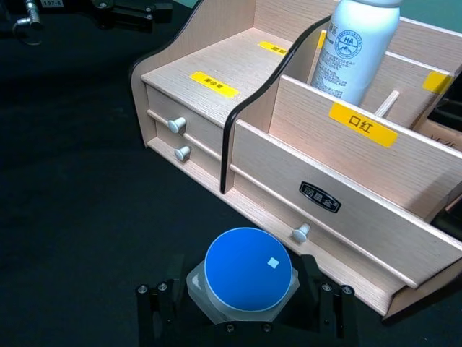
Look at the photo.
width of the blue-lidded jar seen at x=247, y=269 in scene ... 6 centimetres.
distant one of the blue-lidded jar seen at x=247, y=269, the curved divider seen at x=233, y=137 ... The curved divider.
